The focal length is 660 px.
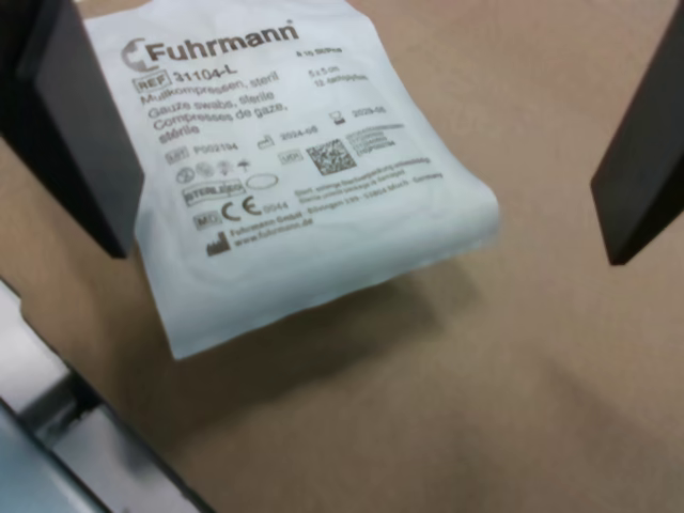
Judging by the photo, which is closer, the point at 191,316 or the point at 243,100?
the point at 191,316

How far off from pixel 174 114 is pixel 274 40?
0.034 meters

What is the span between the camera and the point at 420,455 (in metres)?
0.136

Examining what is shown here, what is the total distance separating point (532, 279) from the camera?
0.168m

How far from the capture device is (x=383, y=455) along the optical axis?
0.440ft

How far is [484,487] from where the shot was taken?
13.4 centimetres

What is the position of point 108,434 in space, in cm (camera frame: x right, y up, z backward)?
(-4.5, -3.4, -12.6)

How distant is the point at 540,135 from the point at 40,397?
0.154m

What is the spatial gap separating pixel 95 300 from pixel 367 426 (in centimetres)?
6.3

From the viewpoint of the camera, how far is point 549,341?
0.159 m

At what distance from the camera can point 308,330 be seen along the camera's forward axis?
0.483 feet

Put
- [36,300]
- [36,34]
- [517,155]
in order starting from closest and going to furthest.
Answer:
[36,34], [36,300], [517,155]

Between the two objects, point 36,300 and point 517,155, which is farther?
point 517,155

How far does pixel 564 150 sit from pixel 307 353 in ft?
0.353

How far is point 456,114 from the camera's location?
0.201 m

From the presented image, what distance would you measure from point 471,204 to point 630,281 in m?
0.062

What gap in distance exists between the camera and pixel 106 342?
137mm

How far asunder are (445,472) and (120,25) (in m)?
0.121

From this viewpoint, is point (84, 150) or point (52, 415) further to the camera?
point (52, 415)

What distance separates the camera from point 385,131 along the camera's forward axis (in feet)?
0.479

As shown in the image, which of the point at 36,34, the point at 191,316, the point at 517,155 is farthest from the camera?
the point at 517,155

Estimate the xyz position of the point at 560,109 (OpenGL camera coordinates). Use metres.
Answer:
(0.069, 0.046, -0.212)

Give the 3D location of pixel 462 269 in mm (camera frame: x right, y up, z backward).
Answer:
(29, -4, -166)
